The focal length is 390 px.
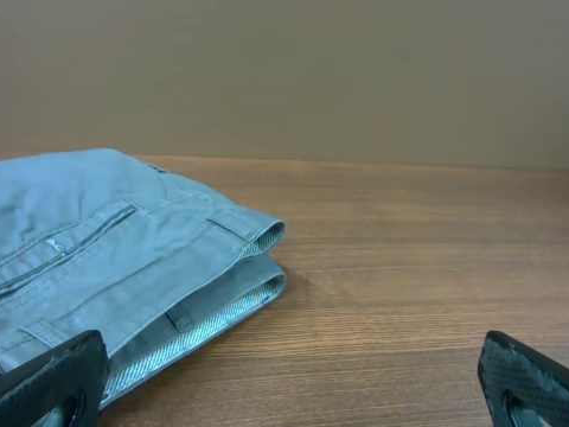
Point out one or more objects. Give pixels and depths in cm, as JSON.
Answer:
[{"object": "shorts", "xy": [71, 273], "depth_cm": 27.5}]

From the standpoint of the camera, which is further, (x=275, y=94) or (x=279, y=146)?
(x=279, y=146)

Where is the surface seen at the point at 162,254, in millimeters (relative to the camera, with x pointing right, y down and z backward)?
(-92, 31, -296)

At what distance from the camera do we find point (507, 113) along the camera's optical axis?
0.617m

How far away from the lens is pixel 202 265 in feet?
0.968

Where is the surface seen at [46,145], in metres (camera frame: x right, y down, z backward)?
(-0.358, -0.103, -0.590)

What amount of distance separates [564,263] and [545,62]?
0.328 m

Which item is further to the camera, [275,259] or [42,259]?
[275,259]

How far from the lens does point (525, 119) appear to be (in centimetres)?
62.5

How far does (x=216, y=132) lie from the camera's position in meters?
0.600

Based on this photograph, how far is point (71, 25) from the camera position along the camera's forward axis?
50.1 centimetres

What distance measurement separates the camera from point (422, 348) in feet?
1.057

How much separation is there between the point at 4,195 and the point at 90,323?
15.2 cm

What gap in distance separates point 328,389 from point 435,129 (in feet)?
1.591

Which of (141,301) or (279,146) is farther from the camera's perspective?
(279,146)

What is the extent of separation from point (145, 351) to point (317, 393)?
12.5 centimetres

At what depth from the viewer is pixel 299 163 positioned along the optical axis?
0.628m

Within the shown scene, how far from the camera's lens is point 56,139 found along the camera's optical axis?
58.5cm
